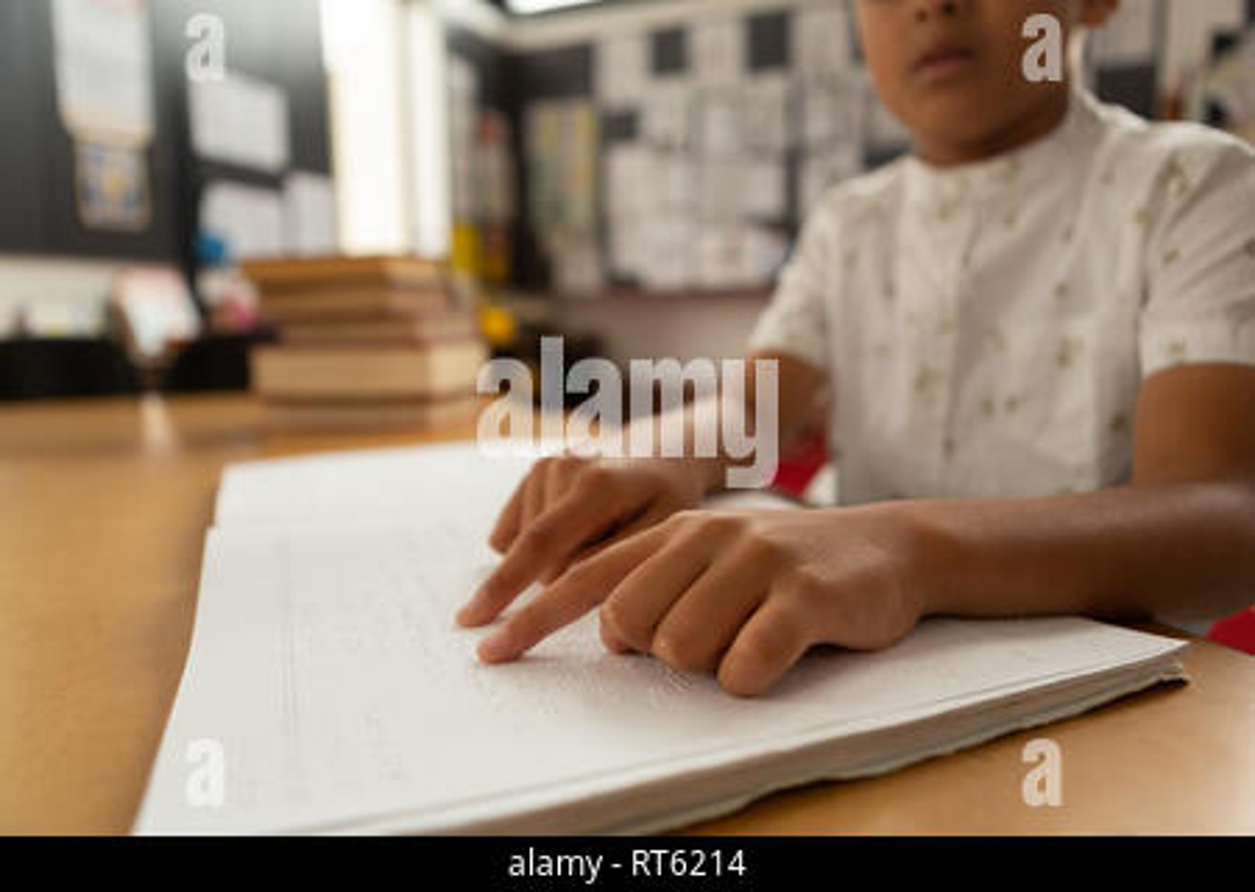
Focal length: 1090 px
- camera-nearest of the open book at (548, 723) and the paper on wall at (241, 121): the open book
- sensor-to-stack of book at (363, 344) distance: 3.7 feet
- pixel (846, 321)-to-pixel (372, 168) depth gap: 5.5 feet
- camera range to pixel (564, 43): 10.1 feet
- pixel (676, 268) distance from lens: 10.0 feet
